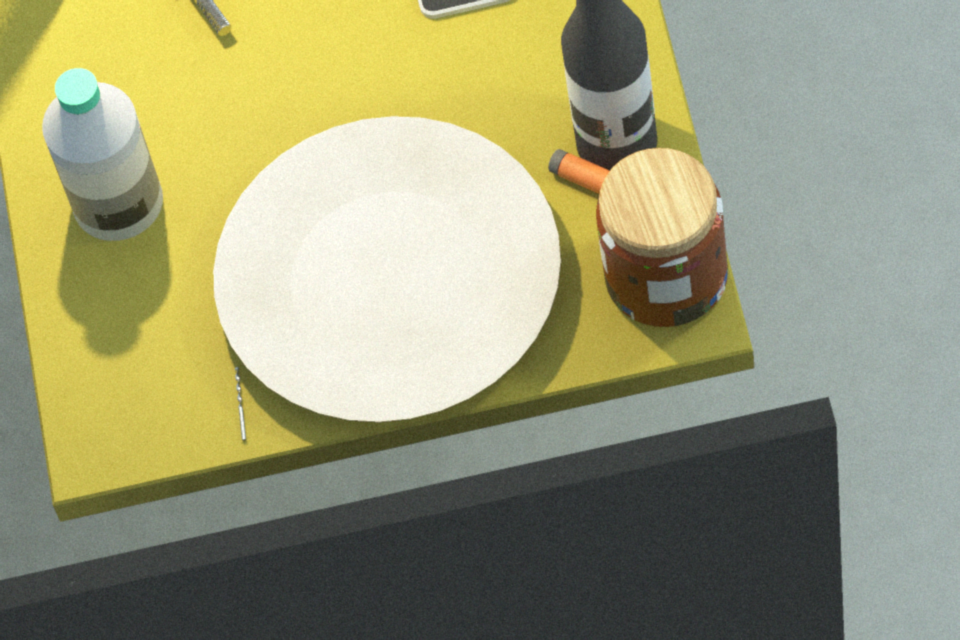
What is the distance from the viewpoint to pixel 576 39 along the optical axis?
2.60 meters

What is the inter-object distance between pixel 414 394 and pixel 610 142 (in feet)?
0.76

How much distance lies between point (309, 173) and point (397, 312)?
13.1cm

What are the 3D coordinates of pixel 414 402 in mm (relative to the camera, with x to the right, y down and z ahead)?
(-46, 58, 2637)

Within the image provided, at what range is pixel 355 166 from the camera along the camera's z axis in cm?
274.3

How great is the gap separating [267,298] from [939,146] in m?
0.95

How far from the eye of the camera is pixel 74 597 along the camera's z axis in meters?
2.26

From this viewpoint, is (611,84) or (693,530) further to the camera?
(611,84)

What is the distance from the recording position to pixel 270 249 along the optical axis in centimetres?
271.8

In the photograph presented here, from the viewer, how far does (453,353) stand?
2.67 meters

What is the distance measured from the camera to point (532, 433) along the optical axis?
3339mm

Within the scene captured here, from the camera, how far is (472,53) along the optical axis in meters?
2.79

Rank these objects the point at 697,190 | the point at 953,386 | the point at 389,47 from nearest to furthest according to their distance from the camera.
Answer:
the point at 697,190
the point at 389,47
the point at 953,386

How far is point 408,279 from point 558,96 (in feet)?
0.61

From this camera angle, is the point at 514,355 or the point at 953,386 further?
the point at 953,386

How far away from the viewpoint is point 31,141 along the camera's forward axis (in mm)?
2795

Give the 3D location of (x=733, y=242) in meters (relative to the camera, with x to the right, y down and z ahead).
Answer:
(0.231, -0.071, 3.411)

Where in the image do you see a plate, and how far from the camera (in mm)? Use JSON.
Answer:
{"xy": [386, 268], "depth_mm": 2708}
